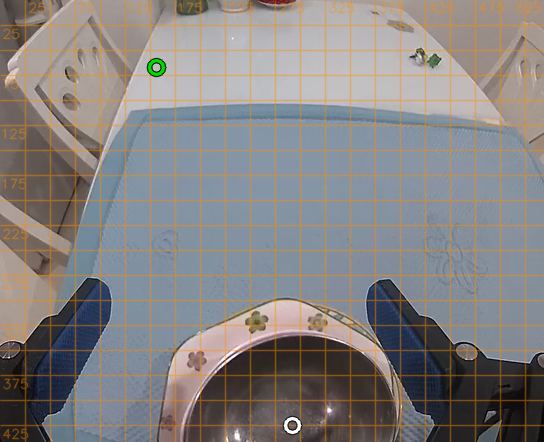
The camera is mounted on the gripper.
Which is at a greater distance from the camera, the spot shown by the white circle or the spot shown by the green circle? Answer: The spot shown by the green circle.
